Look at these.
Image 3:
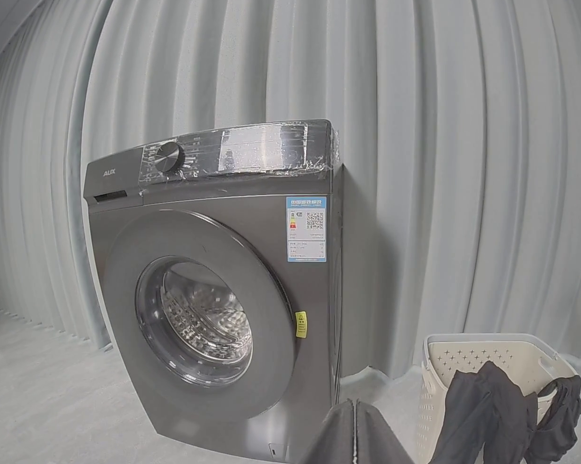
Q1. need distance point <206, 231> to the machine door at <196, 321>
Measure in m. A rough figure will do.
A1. 0.32 meters.

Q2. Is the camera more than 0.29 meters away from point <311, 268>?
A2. Yes.

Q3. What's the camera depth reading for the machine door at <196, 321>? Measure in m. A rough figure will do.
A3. 0.61 meters.

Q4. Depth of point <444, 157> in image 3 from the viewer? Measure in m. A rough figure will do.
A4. 0.76 meters.

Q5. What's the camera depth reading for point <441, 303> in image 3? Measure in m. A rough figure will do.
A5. 0.78 meters.

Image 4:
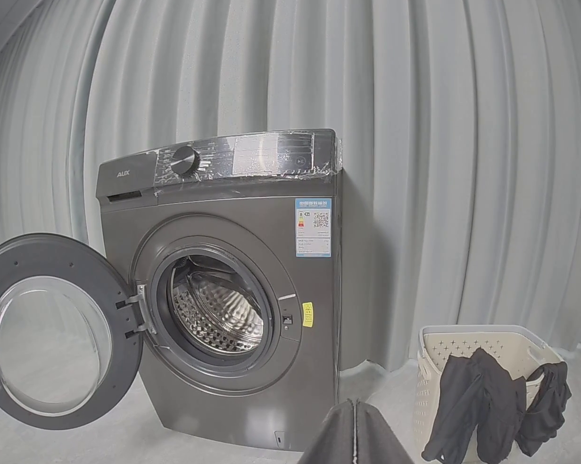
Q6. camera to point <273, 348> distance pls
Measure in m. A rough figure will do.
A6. 0.52 meters.

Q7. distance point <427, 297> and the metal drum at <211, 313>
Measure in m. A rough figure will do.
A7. 0.81 meters.

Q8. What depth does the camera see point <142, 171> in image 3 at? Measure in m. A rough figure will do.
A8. 0.48 meters.

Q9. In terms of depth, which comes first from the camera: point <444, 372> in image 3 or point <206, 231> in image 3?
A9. Point <206, 231> in image 3.

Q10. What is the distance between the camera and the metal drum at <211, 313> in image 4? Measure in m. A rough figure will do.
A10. 0.72 meters.

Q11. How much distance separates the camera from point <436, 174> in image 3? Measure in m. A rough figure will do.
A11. 0.78 meters.

